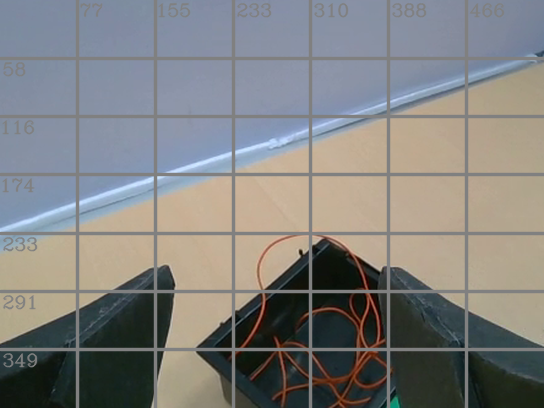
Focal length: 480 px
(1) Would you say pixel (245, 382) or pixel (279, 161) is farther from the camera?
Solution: pixel (279, 161)
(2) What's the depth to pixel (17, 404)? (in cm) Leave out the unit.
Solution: 6.7
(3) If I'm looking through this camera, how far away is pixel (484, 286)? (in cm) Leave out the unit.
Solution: 44.8
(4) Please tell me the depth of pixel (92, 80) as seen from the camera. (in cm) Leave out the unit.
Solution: 47.5
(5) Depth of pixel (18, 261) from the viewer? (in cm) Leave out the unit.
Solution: 48.6
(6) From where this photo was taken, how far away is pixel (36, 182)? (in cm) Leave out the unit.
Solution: 51.0
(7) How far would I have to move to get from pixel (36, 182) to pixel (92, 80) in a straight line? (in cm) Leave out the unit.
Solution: 12.6
